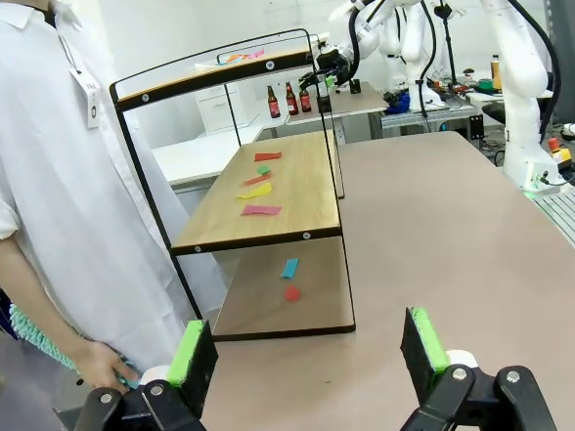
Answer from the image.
**Tell me the depth offset from the shelf at <288, 186> to point <552, 6>. Answer in feet.**
7.0

**I want the depth gap: how far behind point <80, 218> is point <221, 143>? Answer in feet.**
3.4

**Answer this for the image: point <531, 67> closer to the camera than point <256, 1>? Write 1 for yes and 0 for no.**
1

**Need depth of point <263, 29> from the camera. Answer in feet.**
10.2

**What's the distance to point <185, 11> from the camera position? Answer in feet.**
9.0

